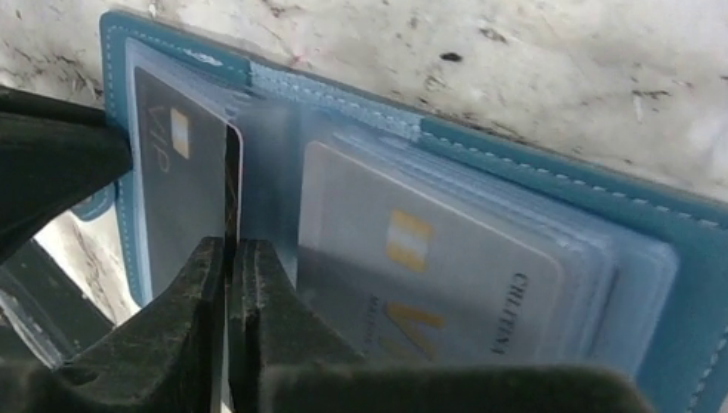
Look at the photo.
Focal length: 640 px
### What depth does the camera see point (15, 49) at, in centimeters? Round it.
21

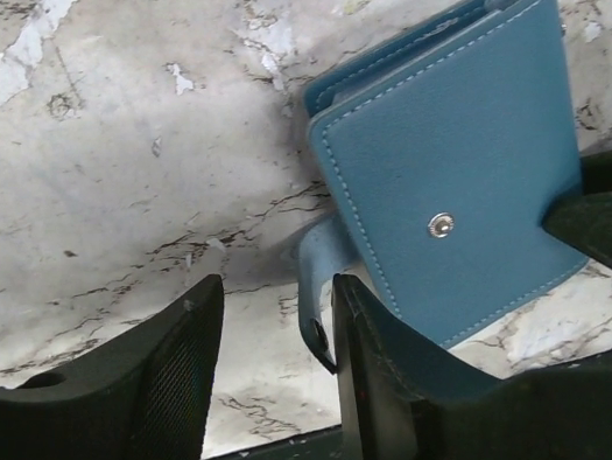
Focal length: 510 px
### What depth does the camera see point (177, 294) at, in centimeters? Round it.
16

